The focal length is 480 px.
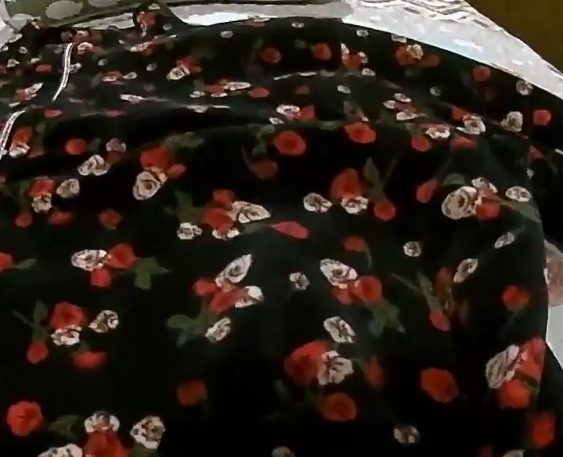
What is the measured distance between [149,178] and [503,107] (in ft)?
0.812

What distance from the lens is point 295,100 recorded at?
11.60 inches

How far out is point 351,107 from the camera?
0.284m

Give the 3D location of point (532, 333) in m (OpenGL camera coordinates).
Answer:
(0.081, -0.028, -0.137)

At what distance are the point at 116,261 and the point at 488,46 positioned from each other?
564mm

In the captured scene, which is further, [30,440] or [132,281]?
[132,281]

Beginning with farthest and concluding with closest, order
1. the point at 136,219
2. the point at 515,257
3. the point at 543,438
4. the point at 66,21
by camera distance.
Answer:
the point at 66,21 → the point at 136,219 → the point at 515,257 → the point at 543,438

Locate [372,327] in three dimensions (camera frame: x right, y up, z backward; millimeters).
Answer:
(31, -32, -157)

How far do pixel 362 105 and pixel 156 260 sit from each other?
0.169 metres

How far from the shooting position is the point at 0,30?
0.566m

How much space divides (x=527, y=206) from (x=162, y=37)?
11.78 inches

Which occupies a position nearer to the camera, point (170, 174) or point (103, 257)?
point (103, 257)

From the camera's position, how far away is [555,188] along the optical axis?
213mm

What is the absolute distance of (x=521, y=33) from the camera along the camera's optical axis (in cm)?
258.9

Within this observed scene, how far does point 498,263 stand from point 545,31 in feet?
10.543

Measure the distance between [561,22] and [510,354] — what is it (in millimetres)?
3306

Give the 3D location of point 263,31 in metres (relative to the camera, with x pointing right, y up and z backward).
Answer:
(-0.009, 0.149, -0.339)

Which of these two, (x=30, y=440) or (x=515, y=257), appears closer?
(x=30, y=440)

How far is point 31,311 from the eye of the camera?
0.158m

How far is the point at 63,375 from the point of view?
137 mm

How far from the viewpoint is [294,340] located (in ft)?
0.482

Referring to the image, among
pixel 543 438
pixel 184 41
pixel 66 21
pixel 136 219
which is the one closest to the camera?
pixel 543 438

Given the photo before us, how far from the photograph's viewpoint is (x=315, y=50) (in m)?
0.332
